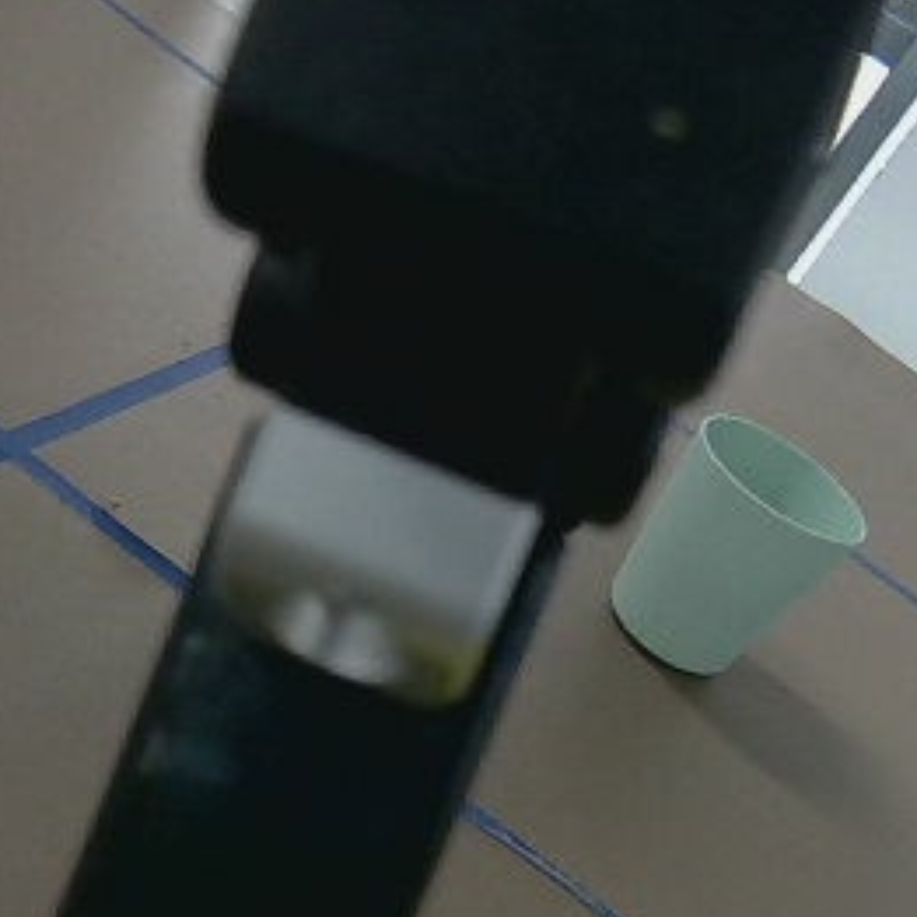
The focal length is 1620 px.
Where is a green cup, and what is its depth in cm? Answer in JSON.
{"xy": [754, 519], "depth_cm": 60.1}
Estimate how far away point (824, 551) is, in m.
0.61
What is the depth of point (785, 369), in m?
1.03
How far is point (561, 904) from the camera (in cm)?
50.0
